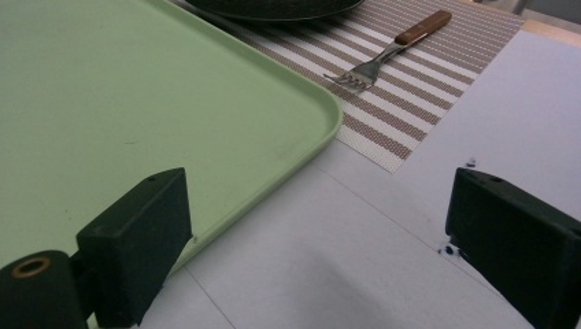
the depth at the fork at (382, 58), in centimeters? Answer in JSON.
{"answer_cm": 26.2}
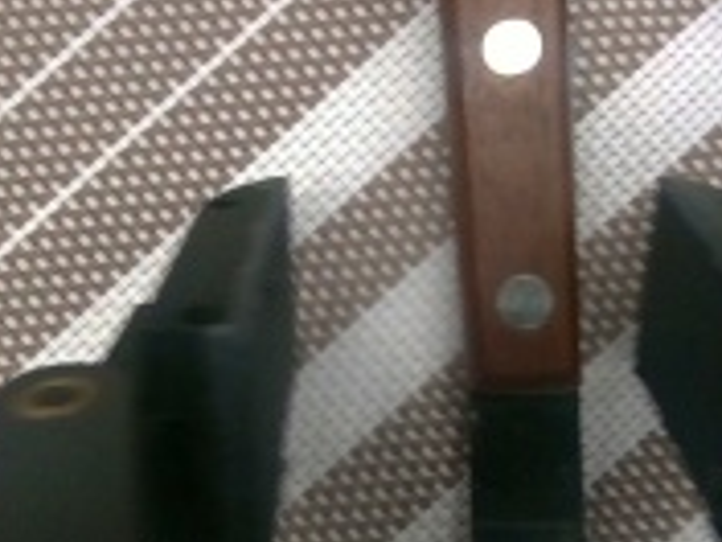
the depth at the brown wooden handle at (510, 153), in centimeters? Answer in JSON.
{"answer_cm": 9.9}
